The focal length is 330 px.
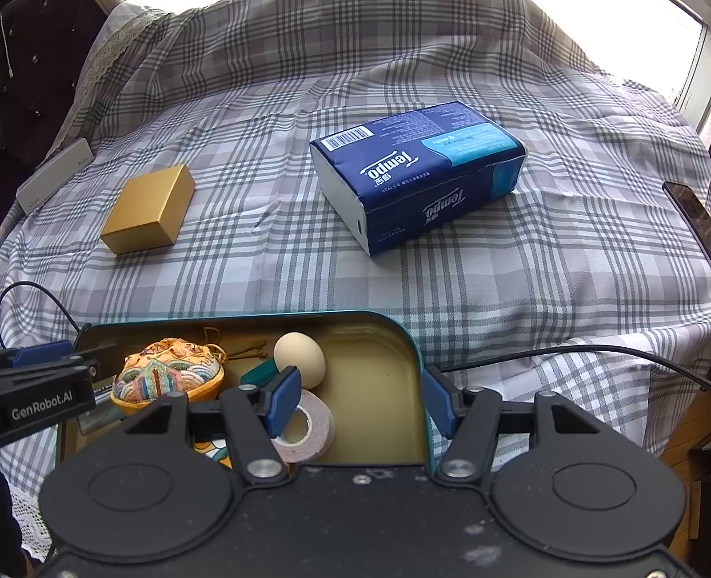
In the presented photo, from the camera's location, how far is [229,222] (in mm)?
294

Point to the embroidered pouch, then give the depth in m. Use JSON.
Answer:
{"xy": [167, 371], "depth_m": 0.171}

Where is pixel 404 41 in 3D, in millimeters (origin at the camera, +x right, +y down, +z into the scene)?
(67, -423, 439)

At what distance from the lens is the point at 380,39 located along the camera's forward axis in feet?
1.444

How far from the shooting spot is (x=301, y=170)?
32.8 centimetres

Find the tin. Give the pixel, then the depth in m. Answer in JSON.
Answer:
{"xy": [400, 338], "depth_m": 0.219}

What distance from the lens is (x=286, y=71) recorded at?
18.90 inches

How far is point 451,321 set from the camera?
0.239 metres

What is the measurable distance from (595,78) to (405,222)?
570 millimetres

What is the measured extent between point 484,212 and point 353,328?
16.1 cm

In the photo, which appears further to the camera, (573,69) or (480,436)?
(573,69)

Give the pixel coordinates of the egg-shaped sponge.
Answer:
[300,358]

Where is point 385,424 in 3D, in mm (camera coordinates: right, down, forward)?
(14, 88, 208)

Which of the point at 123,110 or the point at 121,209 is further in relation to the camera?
the point at 123,110

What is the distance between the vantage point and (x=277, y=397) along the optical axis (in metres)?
0.098

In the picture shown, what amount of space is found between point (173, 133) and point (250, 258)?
1.131ft

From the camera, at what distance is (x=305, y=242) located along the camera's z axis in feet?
0.905

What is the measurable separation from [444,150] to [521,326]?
147 mm

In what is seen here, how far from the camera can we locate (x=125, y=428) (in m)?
0.061

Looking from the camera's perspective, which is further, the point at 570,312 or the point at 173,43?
the point at 173,43
